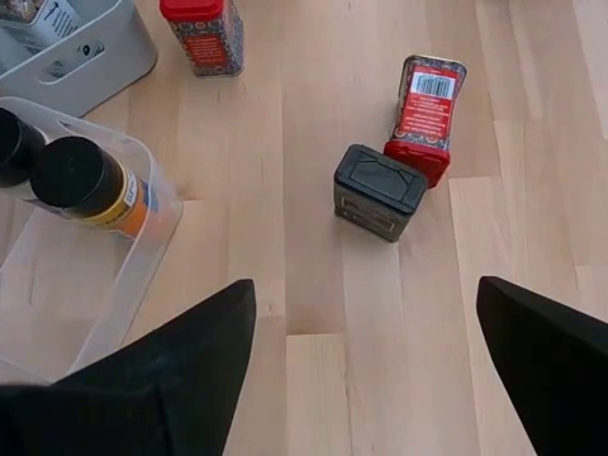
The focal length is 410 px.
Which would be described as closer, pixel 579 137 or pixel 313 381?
pixel 313 381

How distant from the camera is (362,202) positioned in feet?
0.909

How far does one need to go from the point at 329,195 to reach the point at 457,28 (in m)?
0.208

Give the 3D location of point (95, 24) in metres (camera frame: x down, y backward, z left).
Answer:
(-0.154, -0.317, 0.157)

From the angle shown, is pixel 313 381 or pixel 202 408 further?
pixel 313 381

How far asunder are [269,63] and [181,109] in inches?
3.61

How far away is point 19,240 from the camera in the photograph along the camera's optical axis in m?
0.362

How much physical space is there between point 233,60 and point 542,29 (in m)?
0.293

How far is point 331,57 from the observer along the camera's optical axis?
0.386m

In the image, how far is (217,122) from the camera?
377mm

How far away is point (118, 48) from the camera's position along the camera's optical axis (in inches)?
13.80

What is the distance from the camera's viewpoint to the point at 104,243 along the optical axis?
0.355m

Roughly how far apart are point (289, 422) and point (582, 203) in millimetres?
297

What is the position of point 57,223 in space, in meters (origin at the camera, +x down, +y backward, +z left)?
(-0.004, -0.363, 0.211)

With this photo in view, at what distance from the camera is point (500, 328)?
92 mm

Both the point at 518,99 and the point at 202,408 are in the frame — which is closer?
the point at 202,408

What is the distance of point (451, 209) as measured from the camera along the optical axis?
34.0 centimetres

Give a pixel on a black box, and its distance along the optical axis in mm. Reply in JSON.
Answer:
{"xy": [375, 190], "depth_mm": 265}
